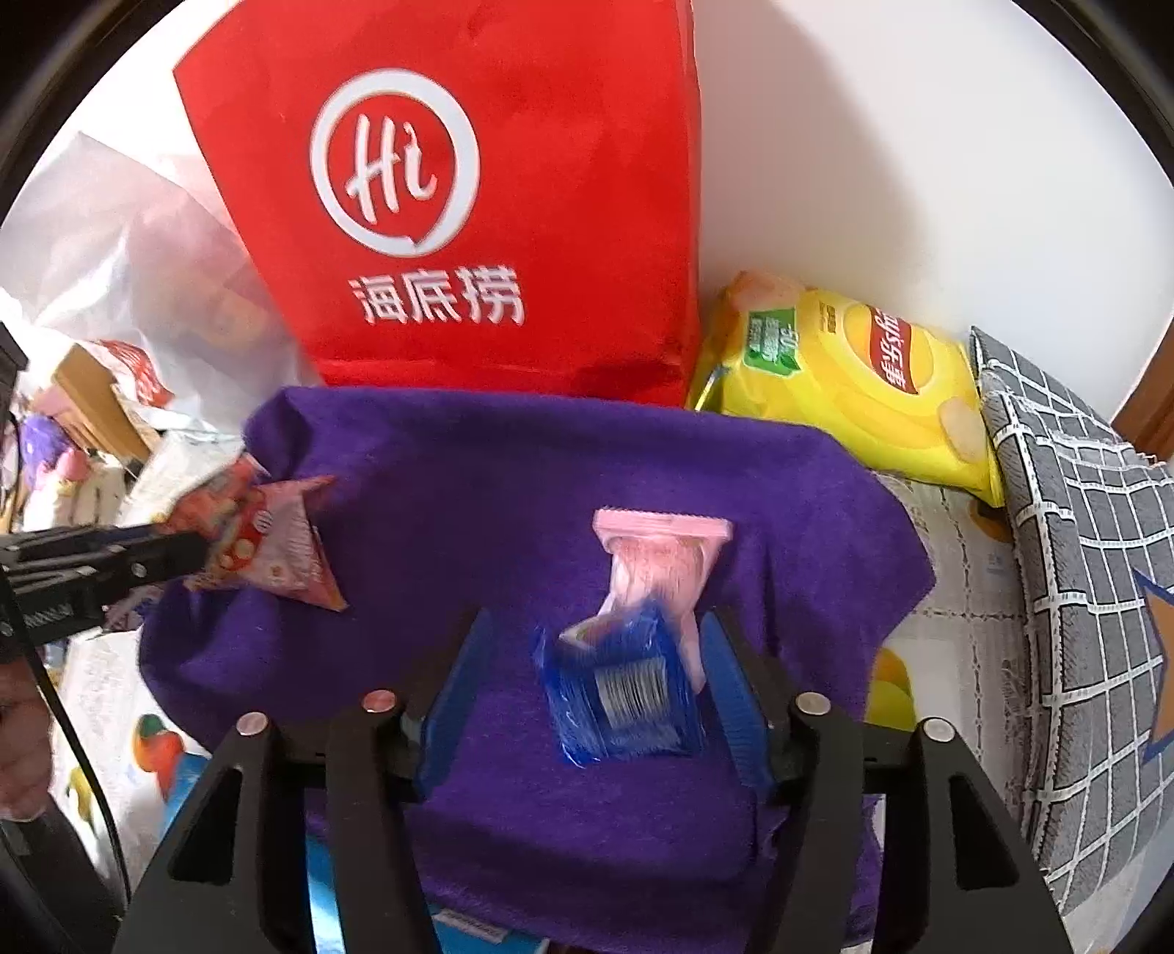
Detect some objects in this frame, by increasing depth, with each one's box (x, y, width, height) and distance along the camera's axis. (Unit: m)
- blue package: [534, 601, 170, 165]; 0.135 m
- pink snack packet: [593, 509, 140, 183]; 0.166 m
- yellow chip bag: [690, 272, 314, 235]; 0.186 m
- purple towel: [140, 389, 793, 565]; 0.216 m

